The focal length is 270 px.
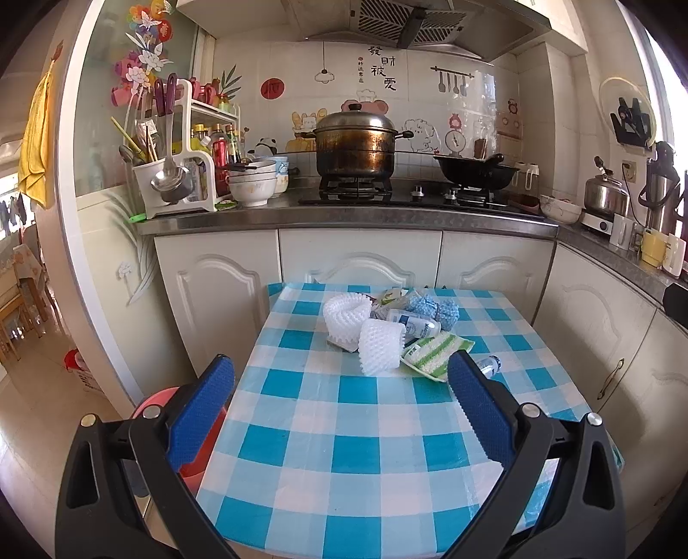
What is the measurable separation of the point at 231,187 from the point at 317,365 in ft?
1.597

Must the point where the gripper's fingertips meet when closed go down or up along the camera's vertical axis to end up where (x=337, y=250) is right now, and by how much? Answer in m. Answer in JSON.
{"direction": "up", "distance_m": 0.109}

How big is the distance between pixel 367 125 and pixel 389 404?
0.687 meters

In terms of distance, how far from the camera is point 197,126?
0.571 meters

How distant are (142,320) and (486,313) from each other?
100.7 centimetres

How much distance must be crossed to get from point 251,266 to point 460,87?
1152 mm

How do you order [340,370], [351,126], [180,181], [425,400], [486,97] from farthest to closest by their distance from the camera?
[486,97] → [351,126] → [180,181] → [340,370] → [425,400]

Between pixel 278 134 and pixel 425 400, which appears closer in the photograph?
pixel 425 400

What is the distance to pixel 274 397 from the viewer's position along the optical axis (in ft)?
1.135

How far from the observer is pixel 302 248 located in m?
0.650

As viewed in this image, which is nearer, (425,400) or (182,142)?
(425,400)

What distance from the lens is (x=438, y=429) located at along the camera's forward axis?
29.4 cm

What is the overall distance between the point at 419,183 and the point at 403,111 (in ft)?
1.083

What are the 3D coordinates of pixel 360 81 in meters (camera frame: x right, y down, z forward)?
(0.088, -0.843, 0.875)

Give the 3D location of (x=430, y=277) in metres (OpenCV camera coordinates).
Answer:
(0.242, -0.009, 0.677)

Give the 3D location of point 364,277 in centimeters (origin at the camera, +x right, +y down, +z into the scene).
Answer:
(6.4, -1.0, 68.0)

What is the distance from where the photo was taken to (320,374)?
0.393 meters

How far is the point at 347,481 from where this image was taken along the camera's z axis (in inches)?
9.13

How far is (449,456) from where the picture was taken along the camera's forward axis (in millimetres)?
253

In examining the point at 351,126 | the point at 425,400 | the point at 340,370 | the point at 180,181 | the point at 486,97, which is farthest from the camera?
the point at 486,97

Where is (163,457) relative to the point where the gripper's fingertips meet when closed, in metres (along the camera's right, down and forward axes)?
(-0.047, 0.012, -0.085)

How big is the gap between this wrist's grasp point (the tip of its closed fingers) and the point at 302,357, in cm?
31.9

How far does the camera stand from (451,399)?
340 millimetres

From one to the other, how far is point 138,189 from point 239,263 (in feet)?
1.427

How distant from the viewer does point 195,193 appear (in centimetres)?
59.2

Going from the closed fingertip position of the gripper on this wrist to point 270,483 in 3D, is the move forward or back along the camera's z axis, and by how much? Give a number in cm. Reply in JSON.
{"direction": "forward", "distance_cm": 9.2}
